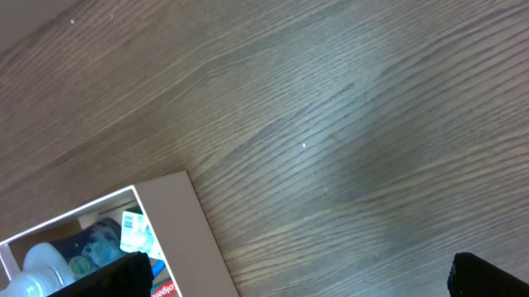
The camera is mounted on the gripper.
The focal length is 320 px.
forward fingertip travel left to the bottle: 18.5cm.
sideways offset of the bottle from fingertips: 25.3cm left.
